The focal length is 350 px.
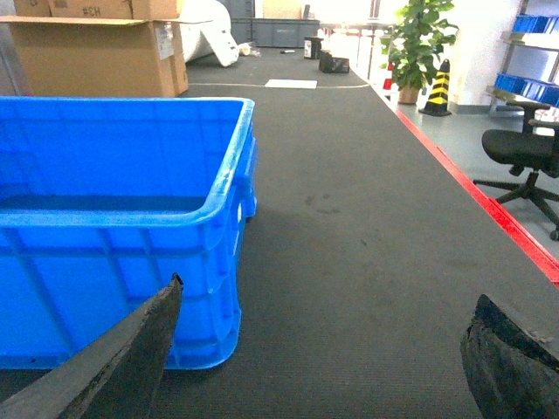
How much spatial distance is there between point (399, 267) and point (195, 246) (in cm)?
29.9

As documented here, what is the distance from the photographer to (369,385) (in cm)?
31.8

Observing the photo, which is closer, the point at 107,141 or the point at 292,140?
the point at 107,141

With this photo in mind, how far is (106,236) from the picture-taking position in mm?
242

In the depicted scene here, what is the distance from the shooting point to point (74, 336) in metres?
0.297

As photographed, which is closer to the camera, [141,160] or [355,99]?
[141,160]

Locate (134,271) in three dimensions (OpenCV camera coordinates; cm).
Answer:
(-11.3, 4.1, 26.0)

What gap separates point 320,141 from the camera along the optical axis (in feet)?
2.861

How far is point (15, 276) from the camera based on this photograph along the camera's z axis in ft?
0.850

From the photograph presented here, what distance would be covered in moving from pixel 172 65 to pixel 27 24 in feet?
1.356

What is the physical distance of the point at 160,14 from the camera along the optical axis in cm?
107.0

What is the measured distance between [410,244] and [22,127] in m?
0.595

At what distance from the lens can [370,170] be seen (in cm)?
72.9

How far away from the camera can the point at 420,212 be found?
1.909ft

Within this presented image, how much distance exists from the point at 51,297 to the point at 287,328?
21.7 centimetres

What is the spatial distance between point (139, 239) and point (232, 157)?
12.3cm

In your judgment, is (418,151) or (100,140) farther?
(418,151)

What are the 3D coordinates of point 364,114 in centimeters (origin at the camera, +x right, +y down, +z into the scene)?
(24.6, -31.6, 108.4)

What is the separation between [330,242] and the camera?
502 mm

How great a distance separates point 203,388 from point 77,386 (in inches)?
11.02

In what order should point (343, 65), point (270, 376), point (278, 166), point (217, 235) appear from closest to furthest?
1. point (217, 235)
2. point (270, 376)
3. point (278, 166)
4. point (343, 65)

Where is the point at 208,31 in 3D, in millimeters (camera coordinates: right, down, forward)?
(-385, -924, 1739)

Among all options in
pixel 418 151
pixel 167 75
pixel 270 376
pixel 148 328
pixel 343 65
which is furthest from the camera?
pixel 343 65
